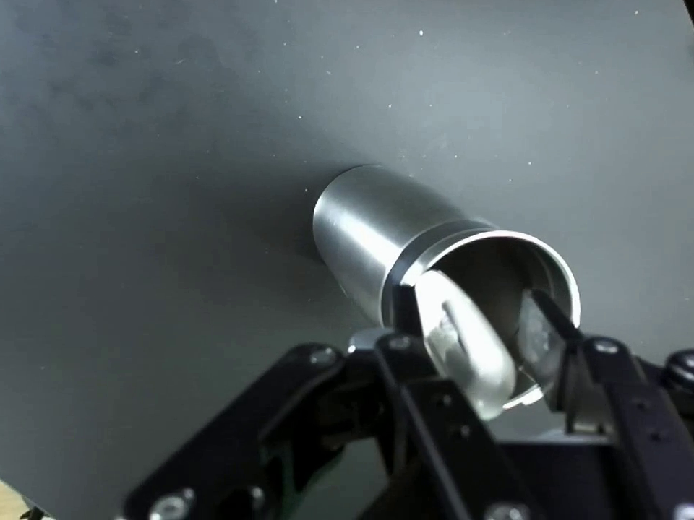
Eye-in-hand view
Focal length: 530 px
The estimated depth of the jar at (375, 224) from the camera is 0.295 m.
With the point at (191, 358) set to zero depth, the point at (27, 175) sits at -0.059 m.
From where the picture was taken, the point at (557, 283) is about 0.229 m away.
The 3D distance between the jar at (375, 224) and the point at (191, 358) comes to 0.235 m.
